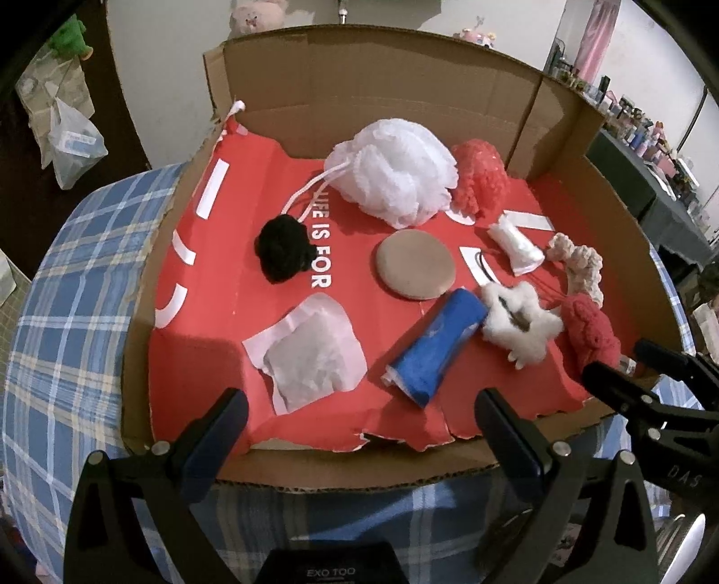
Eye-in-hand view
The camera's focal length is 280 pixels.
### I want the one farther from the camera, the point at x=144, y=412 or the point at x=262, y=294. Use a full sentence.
In terms of distance to the camera, between the point at x=144, y=412 and the point at x=262, y=294 the larger belongs to the point at x=262, y=294.

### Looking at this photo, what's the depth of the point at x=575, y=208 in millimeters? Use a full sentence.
The z-distance from the camera to the point at x=575, y=208 is 217 millimetres.

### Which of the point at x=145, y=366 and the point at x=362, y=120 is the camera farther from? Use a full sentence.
Comparing the point at x=145, y=366 with the point at x=362, y=120, the object at greater depth is the point at x=362, y=120.

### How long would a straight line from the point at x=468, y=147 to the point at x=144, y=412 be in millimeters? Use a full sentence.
The point at x=144, y=412 lies at a distance from the point at x=468, y=147 of about 284 millimetres.

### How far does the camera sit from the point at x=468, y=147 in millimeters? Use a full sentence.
From the lens, the point at x=468, y=147 is about 192 millimetres away.

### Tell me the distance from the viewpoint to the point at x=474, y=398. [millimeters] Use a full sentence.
Along the camera's viewing axis, the point at x=474, y=398 is 146 millimetres out.

